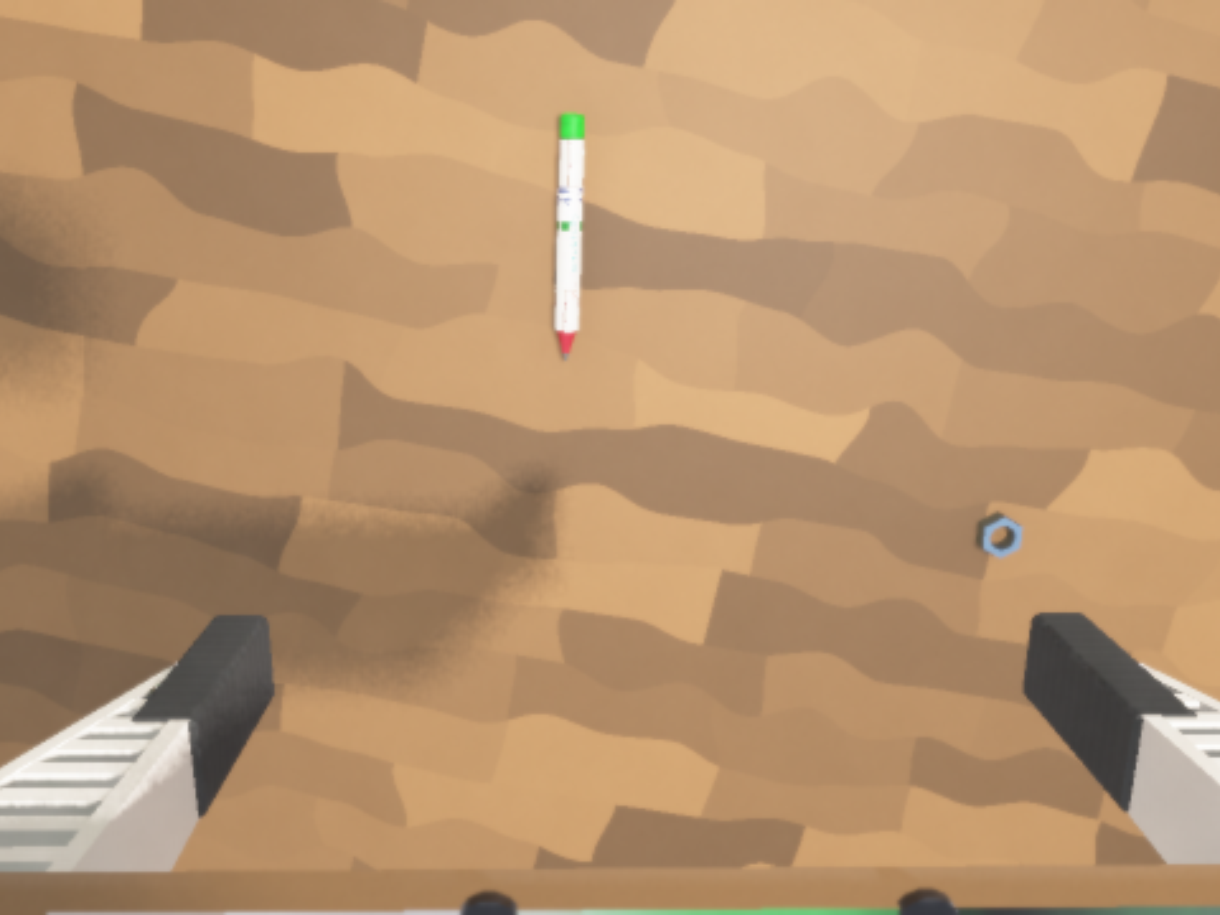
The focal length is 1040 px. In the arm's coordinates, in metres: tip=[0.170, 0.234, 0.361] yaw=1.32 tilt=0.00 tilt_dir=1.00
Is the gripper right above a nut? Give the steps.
Nut: pixel (1005, 542)
Where the gripper would land: (600, 332)
Gap right in the picture ~ 0.175 m
Gap up in the picture ~ -0.090 m
Picture right, in the arm's axes = (cos(yaw), sin(yaw)) = (cos(1.32), sin(1.32)) = (0.248, 0.969)
Picture up, in the arm's axes = (-sin(yaw), cos(yaw)) = (-0.969, 0.248)
Move = gap right * picture right + gap up * picture up = 0.175 * (0.248, 0.969) + (-0.090) * (-0.969, 0.248) = (0.131, 0.147) m
New position = tip + move = (0.170, 0.234) + (0.131, 0.147) = (0.301, 0.381) m
Length of the move = sqrt(0.131**2 + 0.147**2) = 0.197 m
Lined up (within 0.02 m)? 0.197 >= 0.02, so no
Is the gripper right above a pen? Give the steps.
Pen: pixel (570, 230)
Where the gripper would land: (600, 332)
Gap right in the picture ~ -0.012 m
Gap up in the picture ~ 0.041 m
Picture right, in the arm's axes = (cos(yaw), sin(yaw)) = (cos(1.32), sin(1.32)) = (0.248, 0.969)
Picture up, in the arm's axes = (-sin(yaw), cos(yaw)) = (-0.969, 0.248)
Move = gap right * picture right + gap up * picture up = -0.012 * (0.248, 0.969) + 0.041 * (-0.969, 0.248) = (-0.043, -0.001) m
New position = tip + move = (0.170, 0.234) + (-0.043, -0.001) = (0.127, 0.233) m
Length of the move = sqrt((-0.043)**2 + (-0.001)**2) = 0.043 m
Lined up (within 0.02 m)? 0.043 >= 0.02, so no
